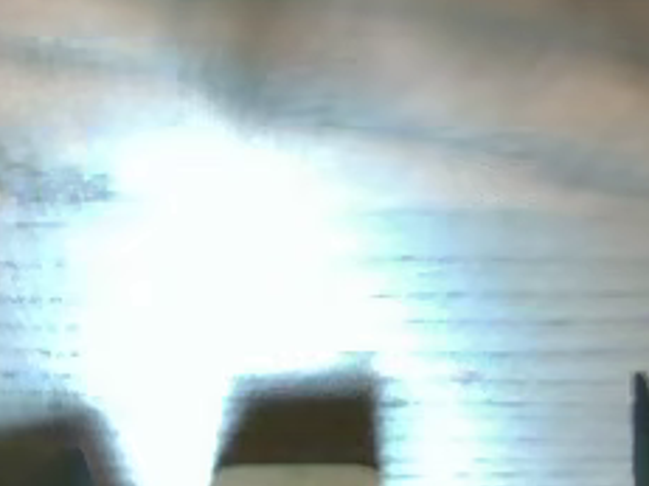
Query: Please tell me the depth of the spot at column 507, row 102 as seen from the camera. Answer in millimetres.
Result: Looks like 131 mm.
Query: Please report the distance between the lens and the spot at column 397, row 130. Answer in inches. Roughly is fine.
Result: Estimated at 5 in.
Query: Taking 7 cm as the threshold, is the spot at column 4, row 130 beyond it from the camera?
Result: yes
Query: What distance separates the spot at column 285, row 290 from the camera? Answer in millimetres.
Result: It's about 145 mm away.
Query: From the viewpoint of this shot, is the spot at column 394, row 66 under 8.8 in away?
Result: yes
